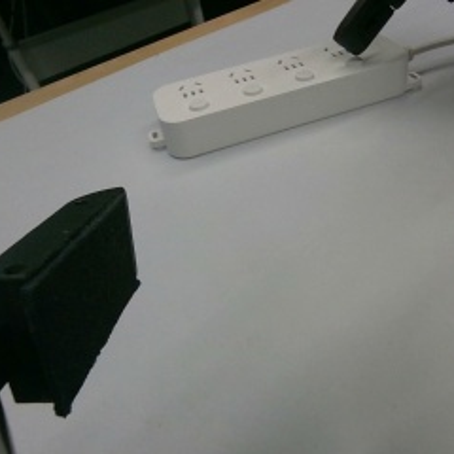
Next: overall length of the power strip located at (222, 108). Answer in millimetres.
197 mm
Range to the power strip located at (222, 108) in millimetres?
297 mm
